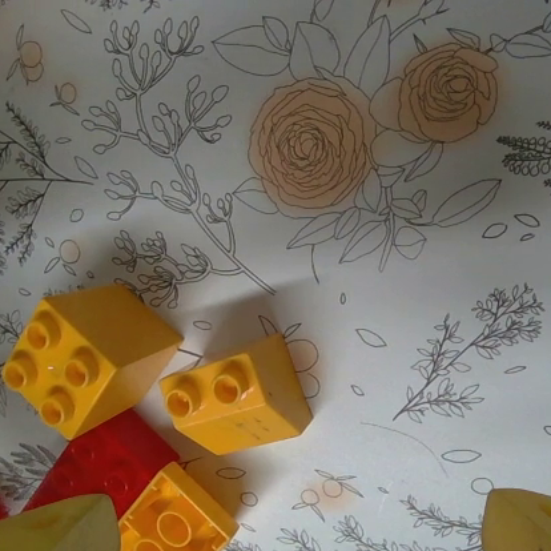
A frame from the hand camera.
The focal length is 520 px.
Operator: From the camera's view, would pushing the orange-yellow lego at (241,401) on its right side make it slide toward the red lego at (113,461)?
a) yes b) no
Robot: a
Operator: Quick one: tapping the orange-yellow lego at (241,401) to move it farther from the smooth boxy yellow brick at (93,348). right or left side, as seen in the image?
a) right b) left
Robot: b
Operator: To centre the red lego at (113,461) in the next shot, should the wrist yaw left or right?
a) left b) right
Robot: a
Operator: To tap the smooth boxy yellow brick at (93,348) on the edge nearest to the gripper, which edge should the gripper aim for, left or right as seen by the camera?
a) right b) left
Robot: a
